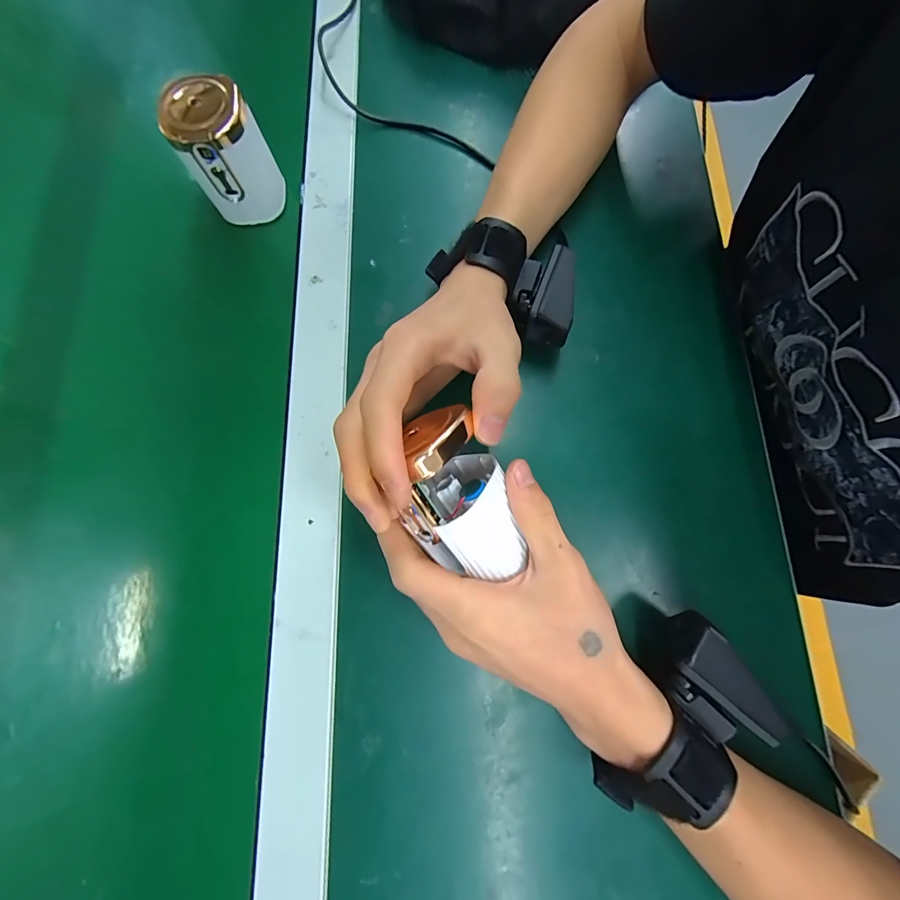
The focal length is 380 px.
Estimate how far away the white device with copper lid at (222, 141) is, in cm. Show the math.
Edges: (183, 76), (266, 224)
True size ~ 12.5 cm
Size in the image = sqrt((266 - 183)**2 + (224 - 76)**2) = 170 px
Depth = focal length * true size / size in the image = 380 * 12.5 / 170 = 27.9 cm
